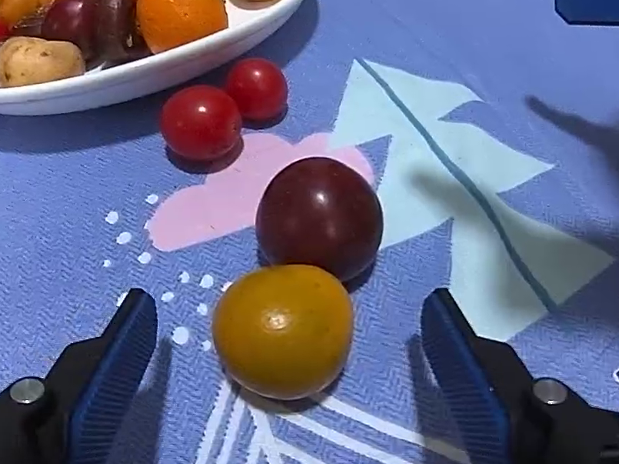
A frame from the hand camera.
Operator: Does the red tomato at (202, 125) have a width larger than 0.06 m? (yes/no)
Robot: No
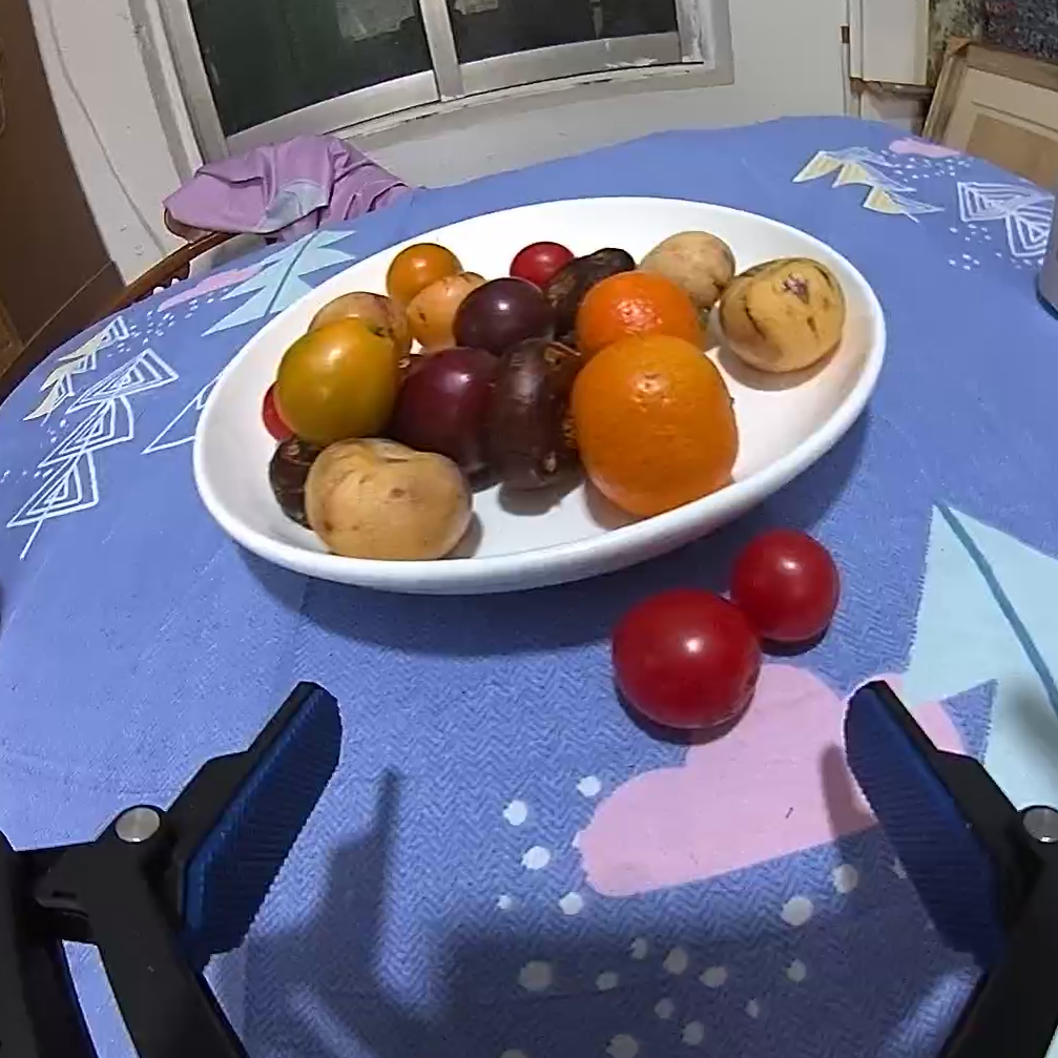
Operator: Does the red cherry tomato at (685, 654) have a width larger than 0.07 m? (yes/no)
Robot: No
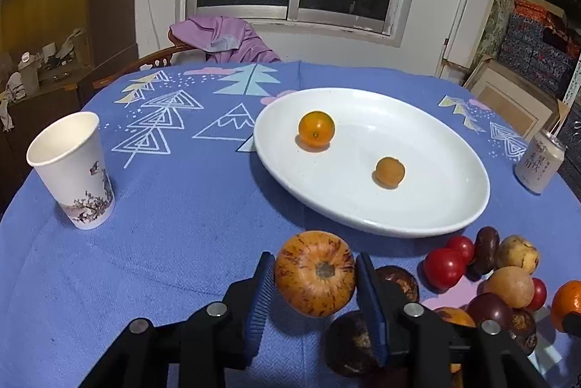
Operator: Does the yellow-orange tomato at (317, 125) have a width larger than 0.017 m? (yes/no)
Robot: Yes
